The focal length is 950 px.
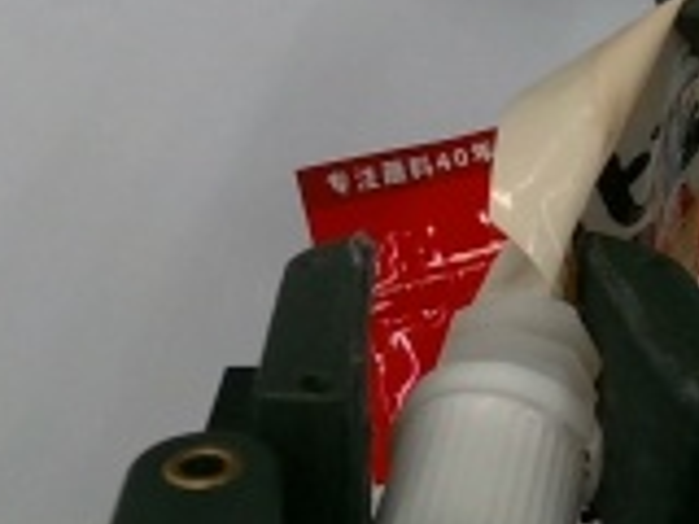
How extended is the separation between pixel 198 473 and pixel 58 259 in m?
0.260

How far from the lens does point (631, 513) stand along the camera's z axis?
3.17 inches

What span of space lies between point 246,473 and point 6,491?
0.233 m

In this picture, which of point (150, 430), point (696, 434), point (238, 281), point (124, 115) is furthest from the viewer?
point (124, 115)

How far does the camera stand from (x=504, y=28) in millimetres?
344

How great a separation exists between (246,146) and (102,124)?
5.6cm

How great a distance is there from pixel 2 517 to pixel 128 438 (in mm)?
41

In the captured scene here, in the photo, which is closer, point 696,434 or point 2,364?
point 696,434

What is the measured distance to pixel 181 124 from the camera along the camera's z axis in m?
0.341

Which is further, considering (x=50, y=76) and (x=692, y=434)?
(x=50, y=76)

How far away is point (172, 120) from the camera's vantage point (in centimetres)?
34.2

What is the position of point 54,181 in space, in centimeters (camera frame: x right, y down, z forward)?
(-10.3, -2.8, 33.5)

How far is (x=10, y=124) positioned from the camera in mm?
351

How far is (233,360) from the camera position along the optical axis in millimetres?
290

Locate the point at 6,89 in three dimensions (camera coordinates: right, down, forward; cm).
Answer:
(-12.9, -6.5, 36.1)

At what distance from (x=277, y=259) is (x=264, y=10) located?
0.112 meters

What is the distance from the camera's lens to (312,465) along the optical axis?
77 millimetres

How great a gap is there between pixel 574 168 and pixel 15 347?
251 millimetres

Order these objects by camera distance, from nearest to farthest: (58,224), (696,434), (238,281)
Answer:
(696,434), (238,281), (58,224)

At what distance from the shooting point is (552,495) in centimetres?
8.0

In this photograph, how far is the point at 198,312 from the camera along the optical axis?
30.1 cm

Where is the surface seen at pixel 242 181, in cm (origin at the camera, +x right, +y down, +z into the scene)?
(-3.6, -2.7, 32.5)

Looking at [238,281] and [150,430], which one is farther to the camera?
[238,281]
